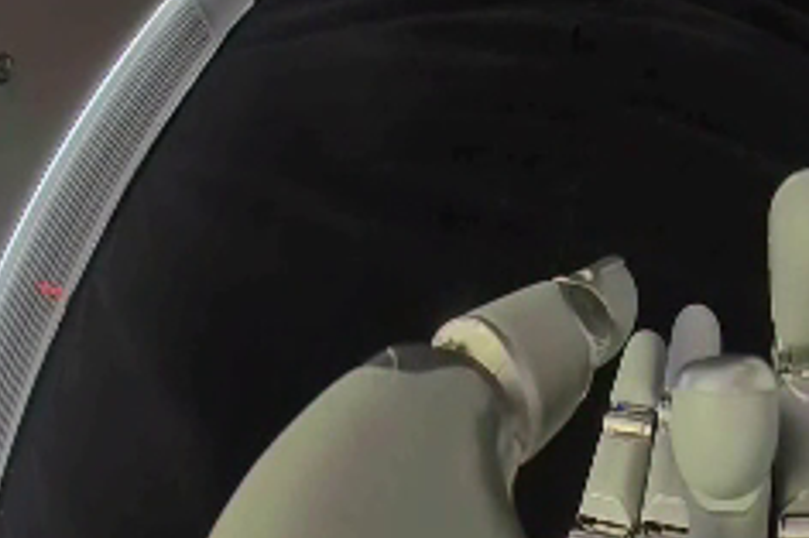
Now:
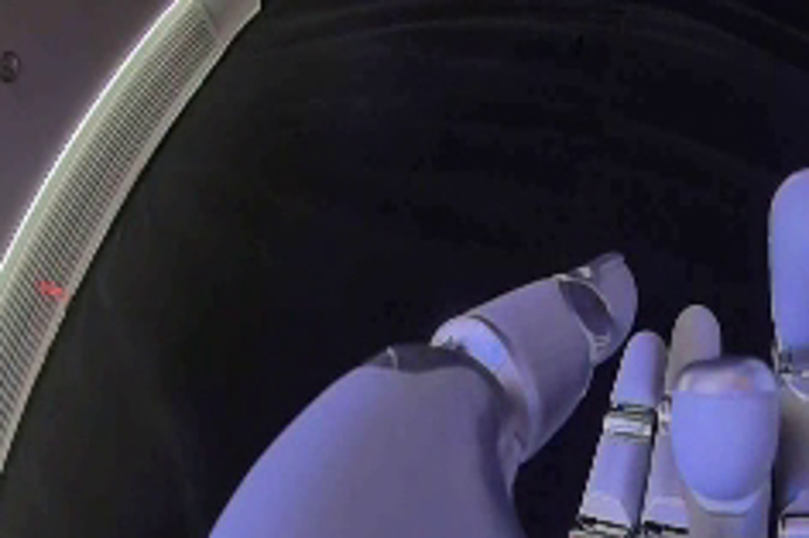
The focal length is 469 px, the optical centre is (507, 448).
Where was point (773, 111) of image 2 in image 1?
[771, 94]
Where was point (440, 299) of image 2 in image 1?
[440, 294]
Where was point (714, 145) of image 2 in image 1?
[713, 129]
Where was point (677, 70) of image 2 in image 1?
[674, 54]
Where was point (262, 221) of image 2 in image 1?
[259, 215]
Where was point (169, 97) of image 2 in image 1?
[165, 95]
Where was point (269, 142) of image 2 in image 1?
[265, 136]
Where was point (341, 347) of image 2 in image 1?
[340, 339]
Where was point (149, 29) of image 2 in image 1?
[144, 27]
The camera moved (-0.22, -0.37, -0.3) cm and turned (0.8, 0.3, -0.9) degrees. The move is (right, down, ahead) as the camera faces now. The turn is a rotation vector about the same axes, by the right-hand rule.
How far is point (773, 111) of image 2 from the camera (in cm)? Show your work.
Same point in image 1: (771, 94)
Lens distortion: too large to triangulate
Depth by eye ≈ 61.9 cm
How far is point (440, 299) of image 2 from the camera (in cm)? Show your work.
Same point in image 1: (440, 294)
Lens distortion: too large to triangulate
Depth by eye ≈ 61.9 cm
